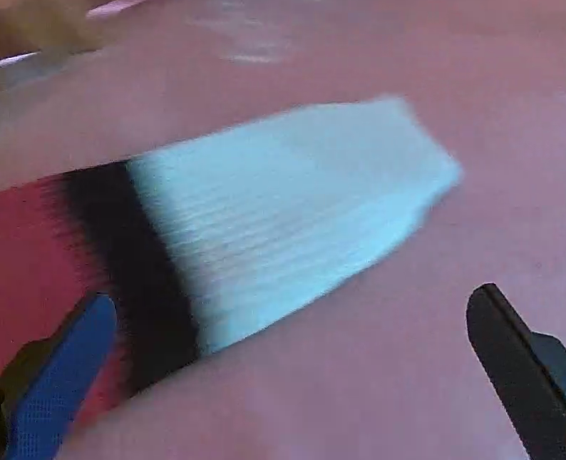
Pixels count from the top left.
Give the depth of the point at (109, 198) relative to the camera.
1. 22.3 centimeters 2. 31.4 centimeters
1.
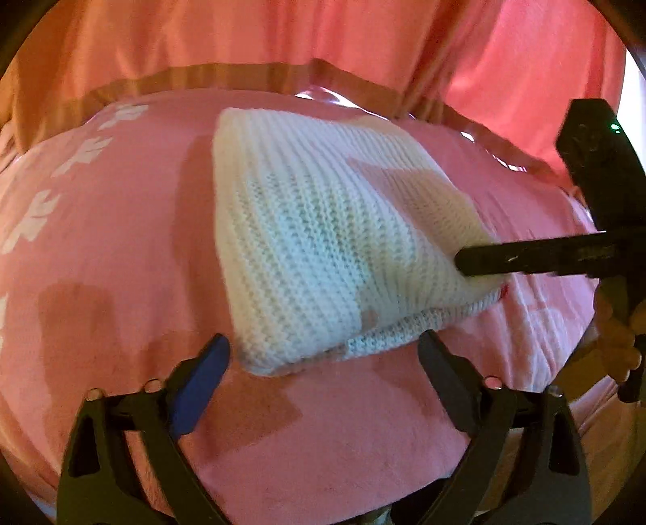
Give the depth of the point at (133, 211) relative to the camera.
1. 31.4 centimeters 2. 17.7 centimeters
2.
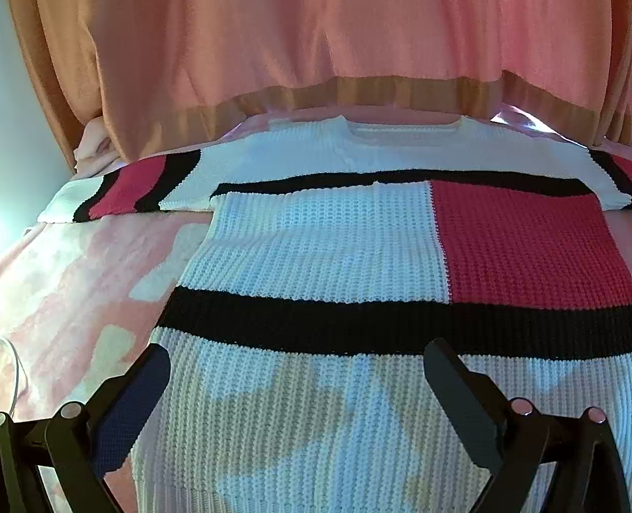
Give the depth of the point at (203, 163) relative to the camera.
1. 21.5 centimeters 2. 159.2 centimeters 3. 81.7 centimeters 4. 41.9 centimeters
4.
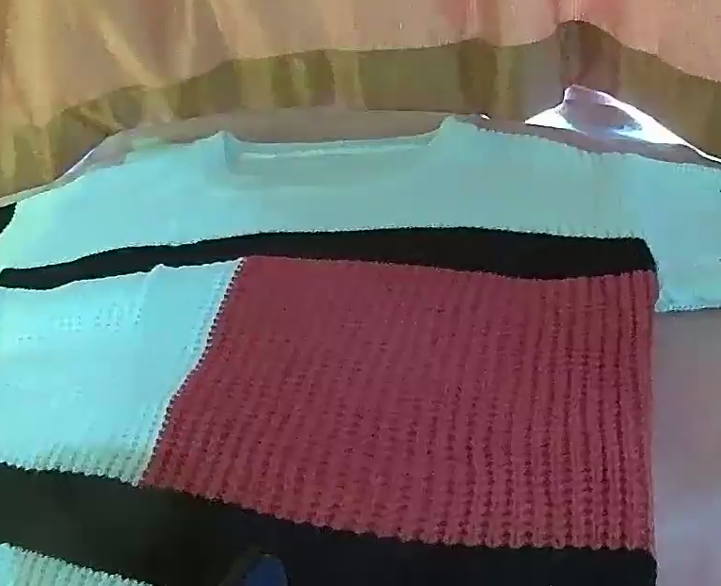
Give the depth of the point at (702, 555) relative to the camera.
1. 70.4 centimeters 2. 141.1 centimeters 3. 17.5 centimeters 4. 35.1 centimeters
3.
